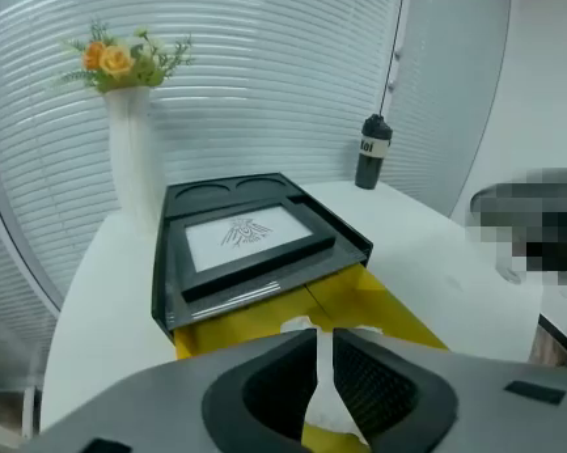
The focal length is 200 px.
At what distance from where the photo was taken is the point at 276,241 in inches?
7.95

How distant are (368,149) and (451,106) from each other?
0.63 metres

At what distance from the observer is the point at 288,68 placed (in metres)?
0.40

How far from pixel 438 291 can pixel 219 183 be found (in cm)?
37.7

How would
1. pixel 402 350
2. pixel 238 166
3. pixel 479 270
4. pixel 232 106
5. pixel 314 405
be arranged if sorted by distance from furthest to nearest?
pixel 238 166, pixel 232 106, pixel 479 270, pixel 314 405, pixel 402 350

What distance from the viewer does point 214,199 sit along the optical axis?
0.27 metres

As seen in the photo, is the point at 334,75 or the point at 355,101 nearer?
the point at 334,75

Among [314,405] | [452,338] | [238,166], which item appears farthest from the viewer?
[238,166]

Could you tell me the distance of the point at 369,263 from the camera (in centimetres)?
28.5

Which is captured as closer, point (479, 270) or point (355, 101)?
point (479, 270)

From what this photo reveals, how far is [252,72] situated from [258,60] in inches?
1.21

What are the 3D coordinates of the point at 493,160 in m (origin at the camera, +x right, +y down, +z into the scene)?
(1.366, -0.473, 0.833)

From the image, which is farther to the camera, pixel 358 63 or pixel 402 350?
pixel 358 63

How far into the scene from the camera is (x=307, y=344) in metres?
0.09

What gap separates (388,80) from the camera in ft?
1.55

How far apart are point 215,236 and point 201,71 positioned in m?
0.37

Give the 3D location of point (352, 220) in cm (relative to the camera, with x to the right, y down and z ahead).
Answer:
(14.5, -1.3, 39.6)

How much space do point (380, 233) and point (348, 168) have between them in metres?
0.34

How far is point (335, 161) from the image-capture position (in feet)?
1.92

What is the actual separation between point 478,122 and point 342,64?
1.08 m

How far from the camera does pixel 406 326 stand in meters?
0.15

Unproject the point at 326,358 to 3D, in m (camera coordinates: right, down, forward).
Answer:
(0.037, 0.125, 0.162)

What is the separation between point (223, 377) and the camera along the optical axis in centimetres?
5.8
